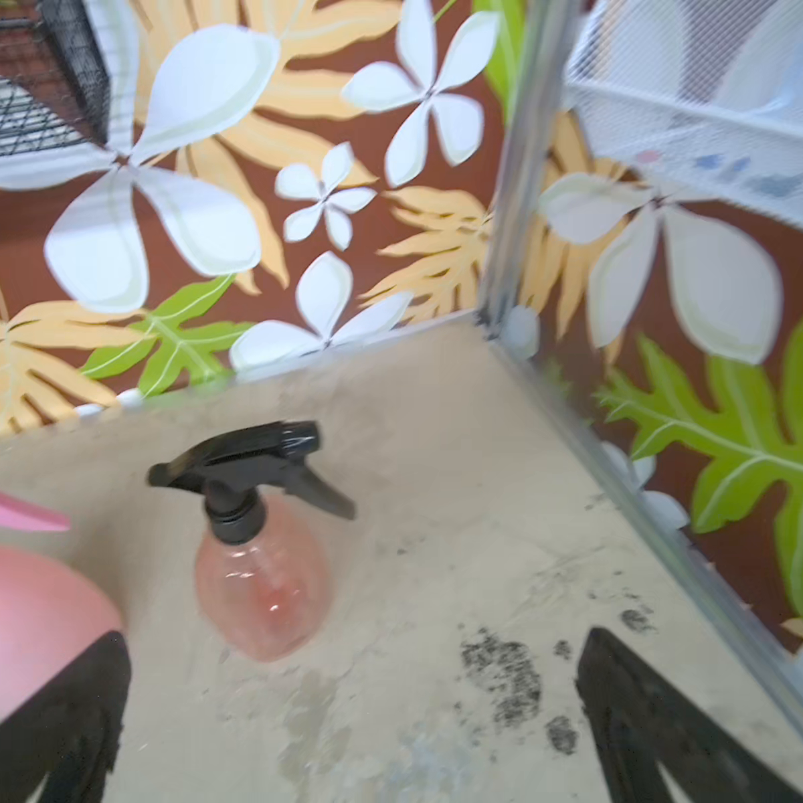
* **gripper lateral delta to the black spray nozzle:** 55 millimetres left
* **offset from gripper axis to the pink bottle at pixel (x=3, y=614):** 188 millimetres left and 115 millimetres down
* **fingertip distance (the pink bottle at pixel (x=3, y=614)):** 243 millimetres
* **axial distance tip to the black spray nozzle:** 111 millimetres
